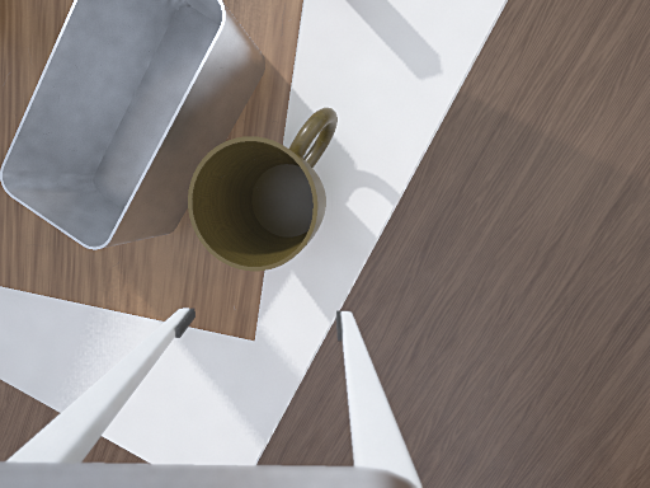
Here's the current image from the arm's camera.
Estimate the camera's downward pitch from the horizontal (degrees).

79

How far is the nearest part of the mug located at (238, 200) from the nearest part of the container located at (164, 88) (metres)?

0.033

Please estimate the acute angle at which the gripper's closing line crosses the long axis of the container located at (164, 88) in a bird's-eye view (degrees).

58

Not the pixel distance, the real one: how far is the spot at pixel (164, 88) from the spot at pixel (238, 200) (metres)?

0.119

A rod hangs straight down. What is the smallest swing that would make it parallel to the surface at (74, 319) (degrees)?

90

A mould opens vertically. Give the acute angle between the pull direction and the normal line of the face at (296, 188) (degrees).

0

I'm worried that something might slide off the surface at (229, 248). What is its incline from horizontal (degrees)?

89

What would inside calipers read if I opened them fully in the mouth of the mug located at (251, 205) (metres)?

0.072

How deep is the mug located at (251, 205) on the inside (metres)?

0.091

